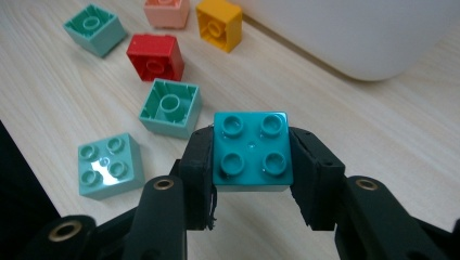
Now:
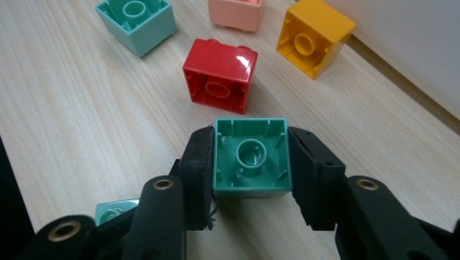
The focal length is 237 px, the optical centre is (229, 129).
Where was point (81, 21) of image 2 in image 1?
[54, 39]
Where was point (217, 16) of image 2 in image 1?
[154, 20]
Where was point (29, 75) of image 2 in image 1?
[19, 82]
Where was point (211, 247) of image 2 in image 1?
[162, 169]
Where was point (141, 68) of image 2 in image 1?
[103, 65]
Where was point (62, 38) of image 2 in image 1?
[40, 53]
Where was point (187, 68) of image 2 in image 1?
[129, 53]
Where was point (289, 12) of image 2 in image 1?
[197, 8]
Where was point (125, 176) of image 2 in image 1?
[99, 135]
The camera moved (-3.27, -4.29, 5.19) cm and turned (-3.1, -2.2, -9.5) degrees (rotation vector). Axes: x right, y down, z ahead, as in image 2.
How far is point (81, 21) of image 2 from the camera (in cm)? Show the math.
Match in image 1: (54, 39)
Lens distortion: small
Corrected for the turn = (54, 39) rotated by (3.1, 2.2, 9.5) degrees = (82, -1)
Shift in y = -1 - 21 = -22 px
Pixels from centre = -1 - 129 = -130 px
Depth = (focal length * move down - pixels from centre * move ahead) / shift = (237 * (-4.29) - (-130) * 5.19) / (-22) = (-1016.73 - (-674.7)) / (-22) = -342.03 / (-22) = 15.5 cm
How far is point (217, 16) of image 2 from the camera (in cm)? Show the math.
Match in image 1: (154, 20)
Lens distortion: small
Corrected for the turn = (154, 20) rotated by (3.1, 2.2, 9.5) degrees = (182, -5)
Shift in x = 182 - 217 = -35 px
Pixels from centre = 182 - 229 = -47 px
Depth = (focal length * move right - pixels from centre * move ahead) / shift = (237 * (-3.27) - (-47) * 5.19) / (-35) = (-774.99 - (-243.93)) / (-35) = -531.06 / (-35) = 15.2 cm
